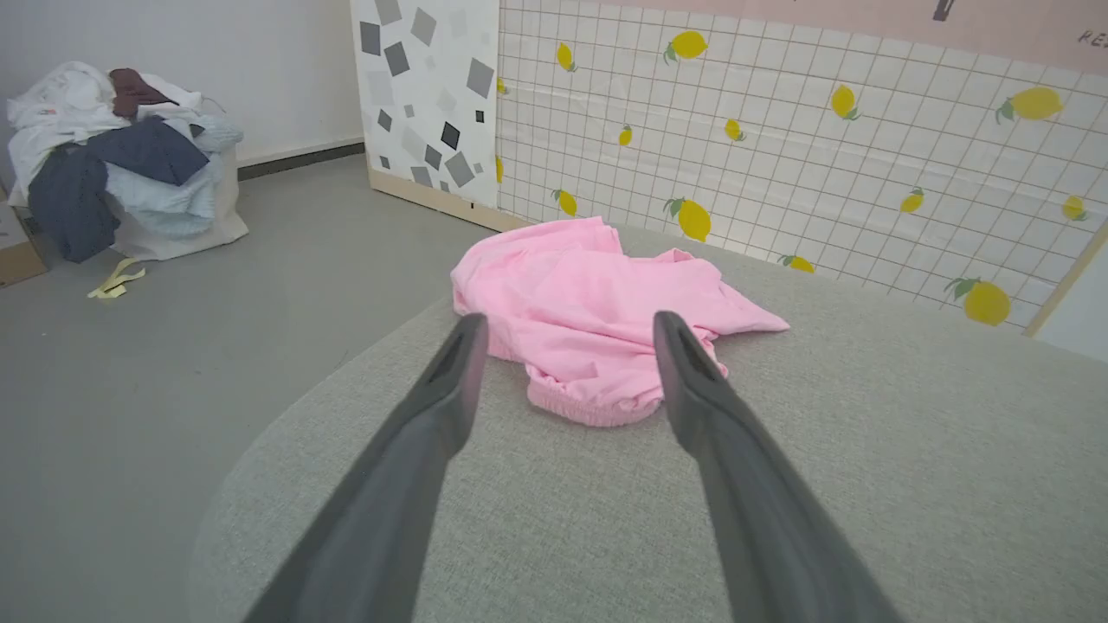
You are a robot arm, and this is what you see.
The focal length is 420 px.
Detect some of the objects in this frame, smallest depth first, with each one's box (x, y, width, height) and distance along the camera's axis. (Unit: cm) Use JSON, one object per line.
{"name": "pink cloth", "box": [451, 217, 338, 210], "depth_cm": 29.9}
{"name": "lemon print panel", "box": [831, 85, 29, 35], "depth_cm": 76.8}
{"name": "lemon print panel", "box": [944, 278, 67, 48], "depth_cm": 78.0}
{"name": "lemon print panel", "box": [663, 31, 44, 33], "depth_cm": 84.9}
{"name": "dark blue garment", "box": [87, 117, 122, 69], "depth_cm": 89.7}
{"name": "brown garment", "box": [109, 68, 68, 51], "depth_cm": 94.7}
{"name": "light blue garment", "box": [106, 115, 137, 124], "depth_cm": 96.3}
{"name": "yellow strip", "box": [87, 258, 58, 41], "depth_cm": 97.8}
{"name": "lemon print panel", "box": [665, 198, 46, 44], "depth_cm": 101.0}
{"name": "white laundry bag", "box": [107, 147, 141, 113], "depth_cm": 102.4}

